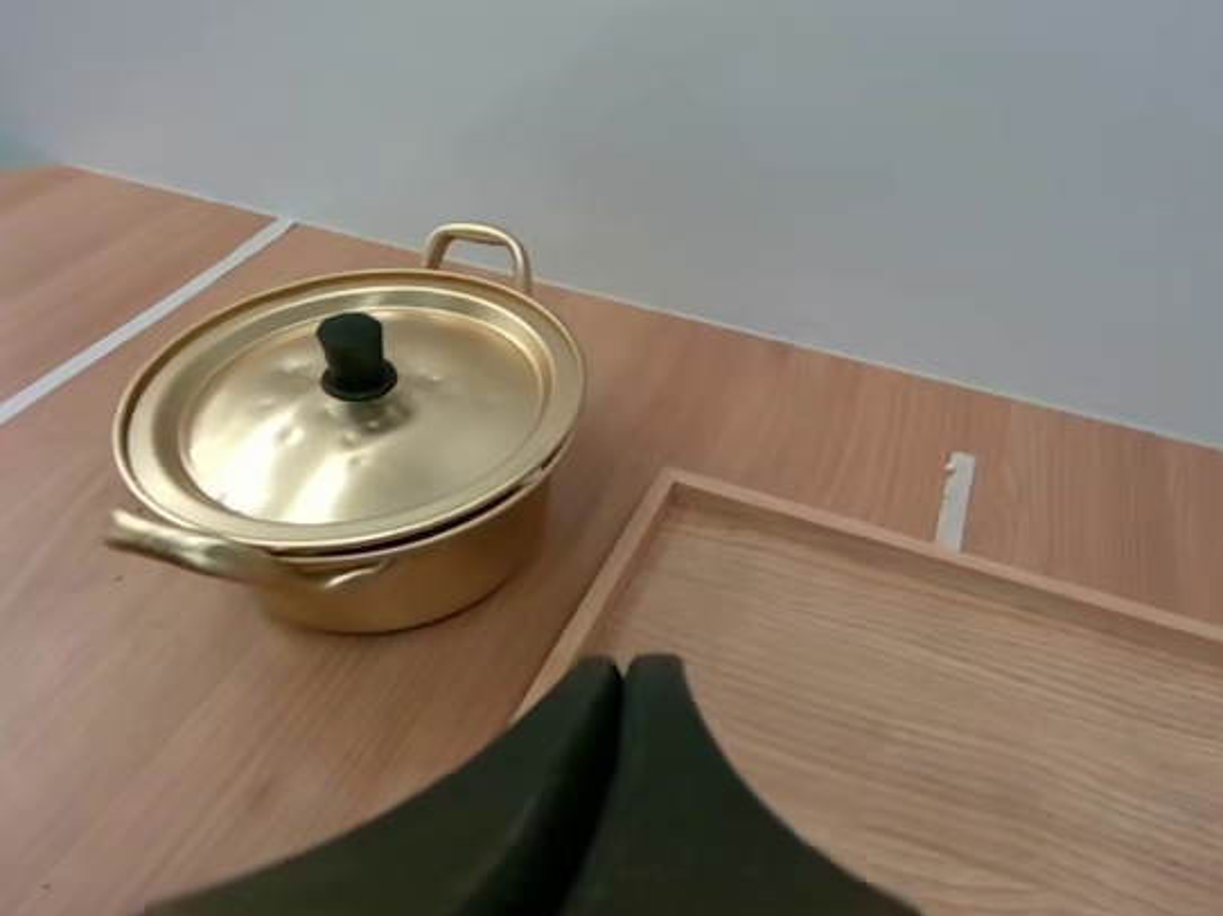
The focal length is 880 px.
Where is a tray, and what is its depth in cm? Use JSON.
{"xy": [971, 720], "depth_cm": 32.4}
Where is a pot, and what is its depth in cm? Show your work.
Pixel: (341, 452)
Edge pixels: (109, 545), (583, 371)
Apparent size = sqrt((583 - 109)**2 + (545 - 371)**2) = 505 px
Physical size ~ 17.0 cm
Distance = focal length * physical size / apparent size = 880 * 17.0 / 505 = 29.6 cm
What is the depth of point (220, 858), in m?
0.276
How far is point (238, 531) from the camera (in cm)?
27.6
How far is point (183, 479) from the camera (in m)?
0.300
